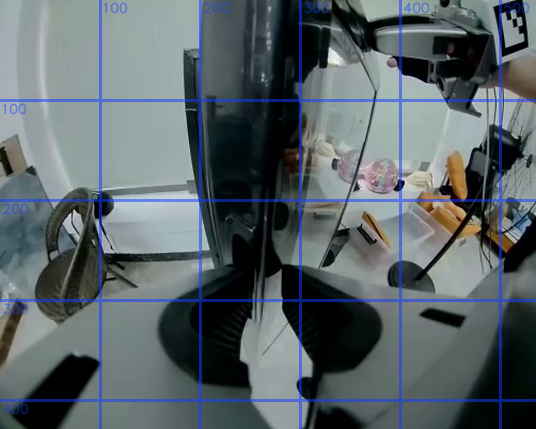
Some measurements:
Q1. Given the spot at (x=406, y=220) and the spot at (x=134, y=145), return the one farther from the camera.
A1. Farther: the spot at (x=406, y=220)

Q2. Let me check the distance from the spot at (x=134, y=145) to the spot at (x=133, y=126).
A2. It's about 10.7cm.

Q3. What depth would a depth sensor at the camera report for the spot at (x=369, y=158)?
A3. The spot at (x=369, y=158) sits about 108.4cm away.

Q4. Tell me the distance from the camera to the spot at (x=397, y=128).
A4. 97.1cm or so.

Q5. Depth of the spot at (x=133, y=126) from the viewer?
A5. I'd say 59.8cm.

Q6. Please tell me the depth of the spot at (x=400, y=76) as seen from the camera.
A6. Close to 69.3cm.

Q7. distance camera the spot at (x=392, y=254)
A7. Looks like 94.8cm.

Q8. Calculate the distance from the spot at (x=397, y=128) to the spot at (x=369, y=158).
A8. approx 37.5cm

